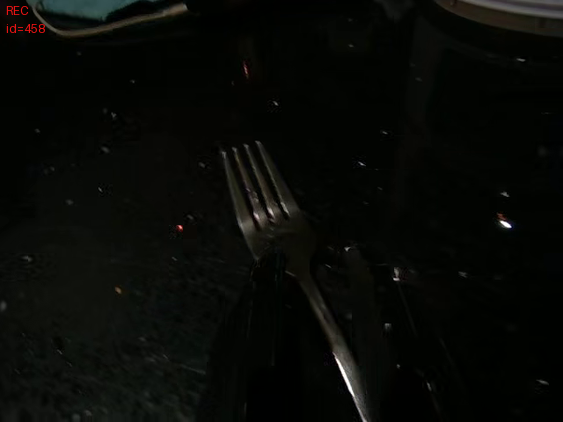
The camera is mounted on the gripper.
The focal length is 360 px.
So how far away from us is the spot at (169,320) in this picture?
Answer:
About 12.1 cm.
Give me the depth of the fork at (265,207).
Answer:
About 14.2 cm.
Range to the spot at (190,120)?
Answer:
About 20.1 cm.
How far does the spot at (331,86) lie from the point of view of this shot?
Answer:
About 21.4 cm.
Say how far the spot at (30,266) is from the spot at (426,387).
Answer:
About 15.1 cm.
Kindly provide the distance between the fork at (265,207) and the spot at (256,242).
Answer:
About 1.8 cm.
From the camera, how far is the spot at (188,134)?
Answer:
About 19.2 cm.
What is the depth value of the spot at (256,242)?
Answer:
About 12.9 cm.
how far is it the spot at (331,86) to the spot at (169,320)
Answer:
About 16.0 cm.
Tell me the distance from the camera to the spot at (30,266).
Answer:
About 14.4 cm.
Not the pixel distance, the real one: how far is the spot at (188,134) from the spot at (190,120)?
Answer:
About 1.4 cm.
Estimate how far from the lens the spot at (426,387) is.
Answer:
About 6.3 cm.
